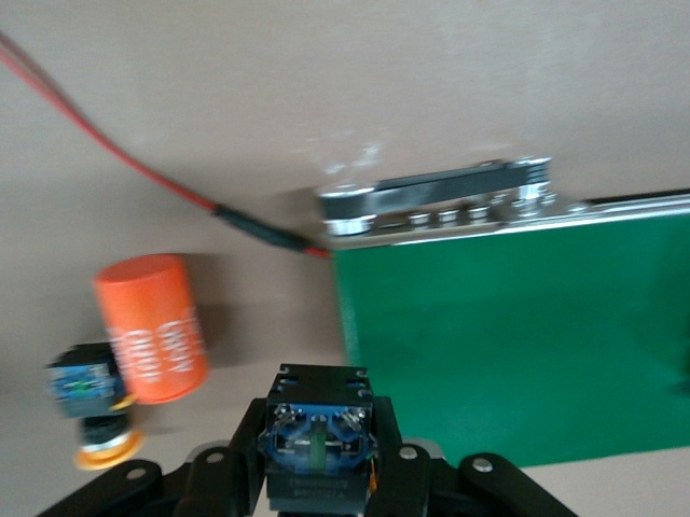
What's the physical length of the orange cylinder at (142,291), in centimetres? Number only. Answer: 9.0
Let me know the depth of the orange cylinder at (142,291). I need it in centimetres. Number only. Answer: 23.0
